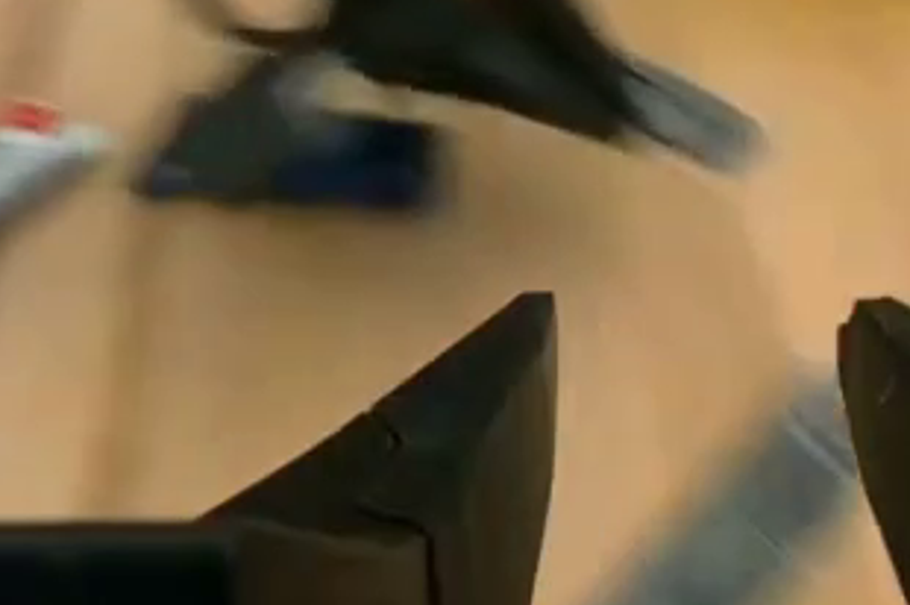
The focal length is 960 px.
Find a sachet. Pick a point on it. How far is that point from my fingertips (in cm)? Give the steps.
Where the fingertips would meet: pixel (696, 333), depth ≈ 10.9 cm
Sachet: pixel (717, 518), depth ≈ 25.2 cm
Forward = object depth - fingertip depth = 25.2 - 10.9 = 14.3 cm
Right of the fingertips ≈ 2.0 cm
Down from the fingertips ≈ 7.3 cm
Straight-line distance = √(forward² + right² + down²) = √(14.3² + 2.0² + 7.3²) = 16.2 cm
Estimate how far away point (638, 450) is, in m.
0.264
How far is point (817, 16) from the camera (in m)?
0.388
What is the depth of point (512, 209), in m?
0.316
